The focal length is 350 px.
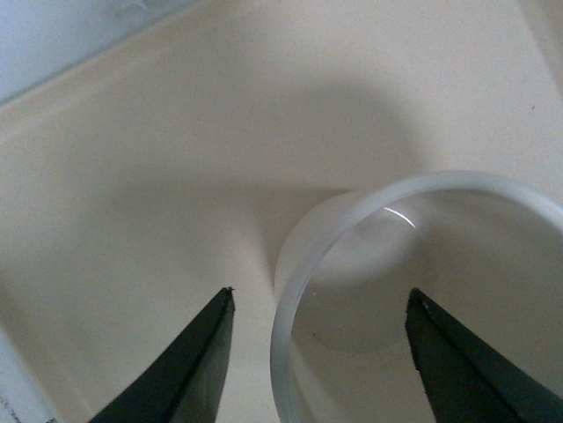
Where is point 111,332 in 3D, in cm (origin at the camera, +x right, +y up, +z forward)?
(-7.9, -5.4, 16.2)

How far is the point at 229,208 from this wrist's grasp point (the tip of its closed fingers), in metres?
0.075

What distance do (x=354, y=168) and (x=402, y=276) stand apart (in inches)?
2.22

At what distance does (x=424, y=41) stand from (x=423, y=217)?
84 mm

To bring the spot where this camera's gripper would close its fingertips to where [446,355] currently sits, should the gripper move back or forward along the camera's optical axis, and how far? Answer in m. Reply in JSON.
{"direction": "back", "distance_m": 0.022}

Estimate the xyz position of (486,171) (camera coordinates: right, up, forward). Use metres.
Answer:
(0.100, 0.022, 0.170)

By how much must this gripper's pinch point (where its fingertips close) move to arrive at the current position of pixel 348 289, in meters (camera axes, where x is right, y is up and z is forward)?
(0.023, -0.013, 0.065)

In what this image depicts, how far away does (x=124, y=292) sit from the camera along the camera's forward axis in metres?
0.162

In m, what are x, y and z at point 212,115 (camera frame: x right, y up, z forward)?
(-0.032, 0.046, 0.162)

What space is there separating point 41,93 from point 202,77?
6.9 centimetres

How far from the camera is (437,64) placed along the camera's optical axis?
168 mm

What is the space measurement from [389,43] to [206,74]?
88mm

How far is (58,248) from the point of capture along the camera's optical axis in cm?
15.9

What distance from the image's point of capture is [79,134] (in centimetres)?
15.8

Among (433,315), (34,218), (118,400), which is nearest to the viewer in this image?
(118,400)

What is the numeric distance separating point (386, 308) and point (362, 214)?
9.3 cm

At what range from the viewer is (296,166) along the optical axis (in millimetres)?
165

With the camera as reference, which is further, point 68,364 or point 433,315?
point 68,364

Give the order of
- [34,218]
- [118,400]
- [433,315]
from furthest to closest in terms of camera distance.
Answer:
1. [34,218]
2. [433,315]
3. [118,400]

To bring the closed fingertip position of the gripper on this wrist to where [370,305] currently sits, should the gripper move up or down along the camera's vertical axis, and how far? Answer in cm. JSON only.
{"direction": "down", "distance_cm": 2.1}

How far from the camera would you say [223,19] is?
0.523 ft

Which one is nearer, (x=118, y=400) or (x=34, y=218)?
(x=118, y=400)

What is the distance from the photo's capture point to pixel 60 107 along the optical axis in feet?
0.511

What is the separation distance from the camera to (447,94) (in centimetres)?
16.9

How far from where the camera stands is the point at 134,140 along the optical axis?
0.525ft

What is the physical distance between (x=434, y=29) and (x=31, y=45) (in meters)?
0.186
